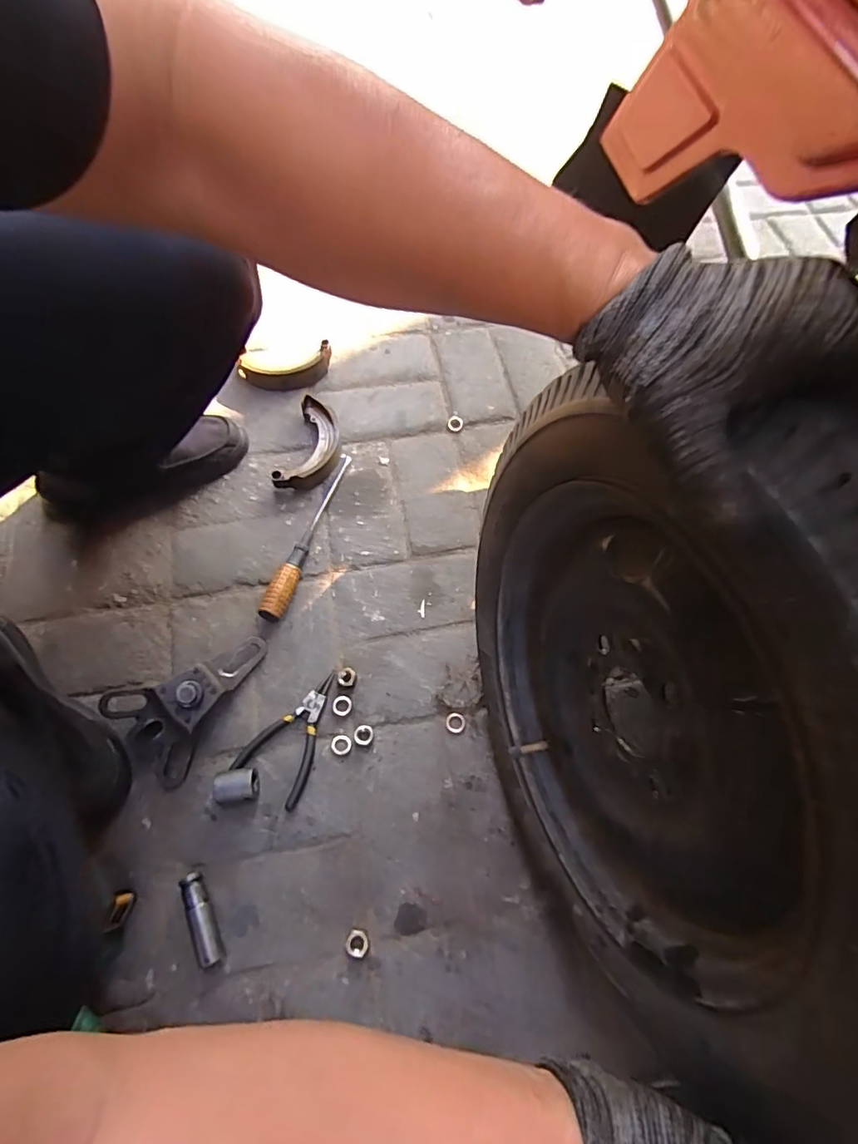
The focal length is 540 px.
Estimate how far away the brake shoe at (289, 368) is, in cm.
79.8
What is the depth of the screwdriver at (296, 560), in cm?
69.3
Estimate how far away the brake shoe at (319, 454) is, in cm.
74.3
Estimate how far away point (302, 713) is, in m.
0.58
